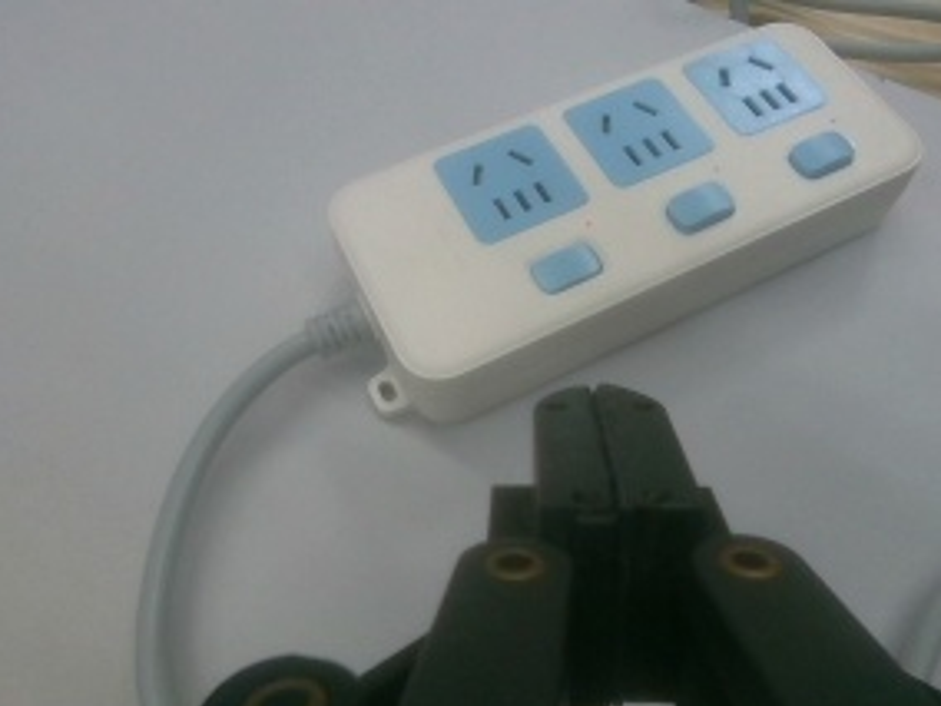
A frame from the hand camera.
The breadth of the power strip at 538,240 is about 7 centimeters.
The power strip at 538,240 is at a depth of 19 centimeters.
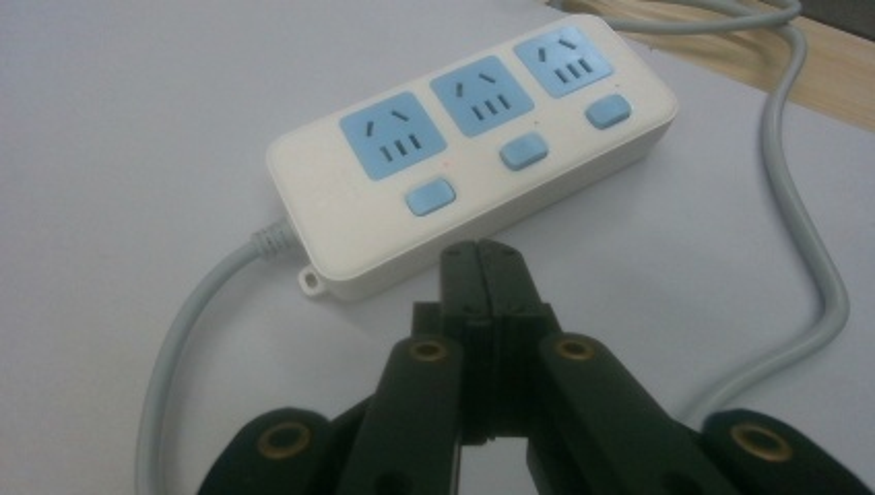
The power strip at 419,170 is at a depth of 17 centimeters.
